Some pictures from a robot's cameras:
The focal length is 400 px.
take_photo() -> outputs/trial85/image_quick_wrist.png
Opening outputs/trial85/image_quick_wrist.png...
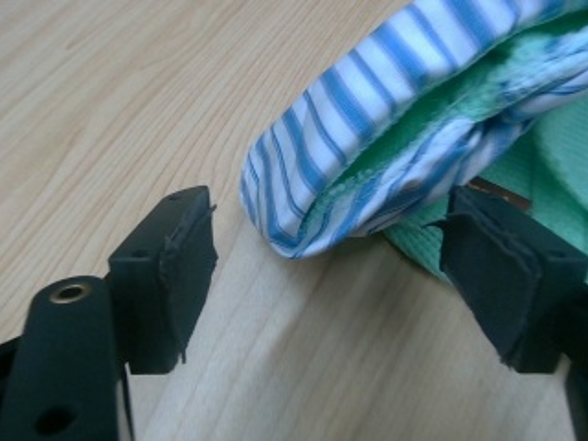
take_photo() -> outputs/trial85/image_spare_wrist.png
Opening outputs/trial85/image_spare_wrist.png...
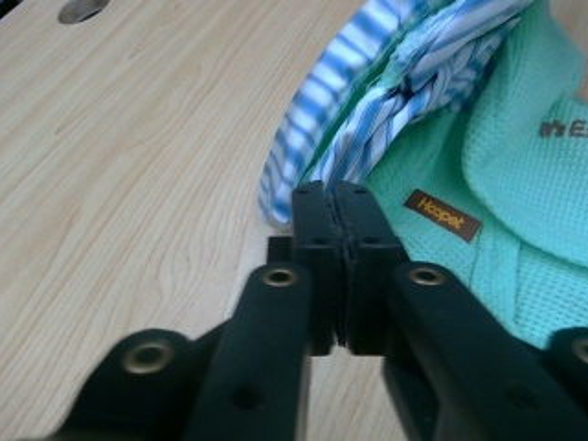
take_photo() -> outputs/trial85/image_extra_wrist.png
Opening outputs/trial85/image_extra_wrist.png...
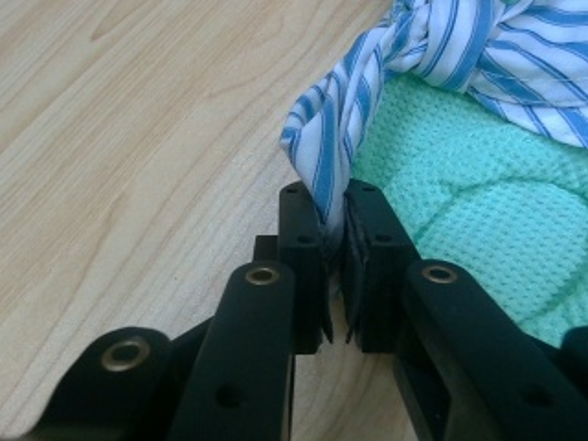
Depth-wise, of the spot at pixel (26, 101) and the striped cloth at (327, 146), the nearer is the striped cloth at (327, 146).
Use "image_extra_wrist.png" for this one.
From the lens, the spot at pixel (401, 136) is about 10.0 centimeters away.
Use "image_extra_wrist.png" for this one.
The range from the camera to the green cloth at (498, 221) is 10.1 centimeters.
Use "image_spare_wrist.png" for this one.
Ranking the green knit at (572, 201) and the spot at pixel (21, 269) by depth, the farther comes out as the spot at pixel (21, 269).
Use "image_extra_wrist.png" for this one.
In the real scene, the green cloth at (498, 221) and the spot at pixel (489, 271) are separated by 1.5 centimeters, point to point.
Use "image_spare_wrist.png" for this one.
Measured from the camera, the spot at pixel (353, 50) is 10.8 centimeters away.
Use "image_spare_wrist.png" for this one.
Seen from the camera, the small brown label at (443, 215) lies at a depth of 16.3 centimeters.
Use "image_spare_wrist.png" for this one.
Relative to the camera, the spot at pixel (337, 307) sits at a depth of 8.2 centimeters.
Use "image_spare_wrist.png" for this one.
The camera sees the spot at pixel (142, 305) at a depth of 17.9 centimeters.
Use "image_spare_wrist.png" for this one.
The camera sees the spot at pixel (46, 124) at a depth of 26.6 centimeters.
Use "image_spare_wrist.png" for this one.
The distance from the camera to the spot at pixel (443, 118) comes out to 17.9 centimeters.
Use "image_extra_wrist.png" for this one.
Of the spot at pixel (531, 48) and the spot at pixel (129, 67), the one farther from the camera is the spot at pixel (129, 67).
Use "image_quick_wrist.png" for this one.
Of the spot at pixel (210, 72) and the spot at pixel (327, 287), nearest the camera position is the spot at pixel (327, 287).
